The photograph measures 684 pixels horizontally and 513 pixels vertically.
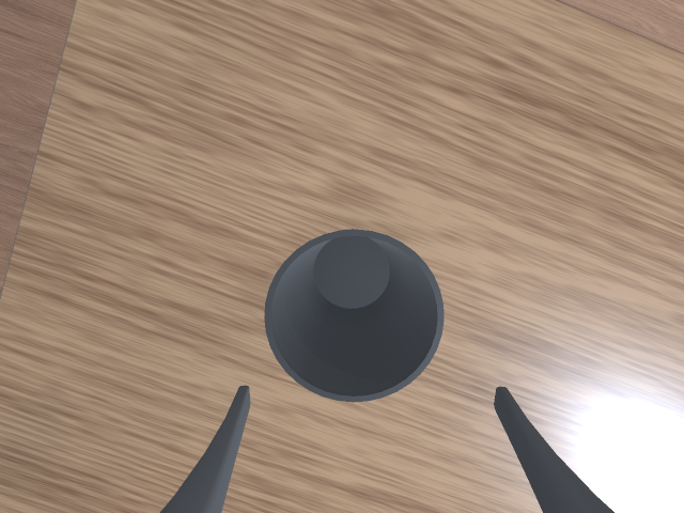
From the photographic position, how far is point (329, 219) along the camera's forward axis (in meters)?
0.31

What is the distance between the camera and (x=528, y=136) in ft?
0.98

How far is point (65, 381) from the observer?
0.33m

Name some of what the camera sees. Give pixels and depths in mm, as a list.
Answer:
- cup [354,315]: 304 mm

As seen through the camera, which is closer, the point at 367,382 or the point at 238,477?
the point at 367,382

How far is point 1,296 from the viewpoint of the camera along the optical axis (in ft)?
1.05

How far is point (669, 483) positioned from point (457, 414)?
6.66 inches

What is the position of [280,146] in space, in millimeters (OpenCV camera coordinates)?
(-40, -72, 301)

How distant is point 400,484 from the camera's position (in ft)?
1.13

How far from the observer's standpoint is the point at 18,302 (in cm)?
32.2

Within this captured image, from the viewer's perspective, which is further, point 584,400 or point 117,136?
point 584,400

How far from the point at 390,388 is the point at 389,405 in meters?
0.13

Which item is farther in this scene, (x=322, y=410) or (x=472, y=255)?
(x=322, y=410)

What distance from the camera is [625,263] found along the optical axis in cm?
31.2

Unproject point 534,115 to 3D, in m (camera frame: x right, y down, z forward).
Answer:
(0.125, -0.091, 0.296)

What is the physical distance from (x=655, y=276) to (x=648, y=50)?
0.483 feet

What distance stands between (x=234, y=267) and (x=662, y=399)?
0.32 metres

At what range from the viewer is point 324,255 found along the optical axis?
0.31m
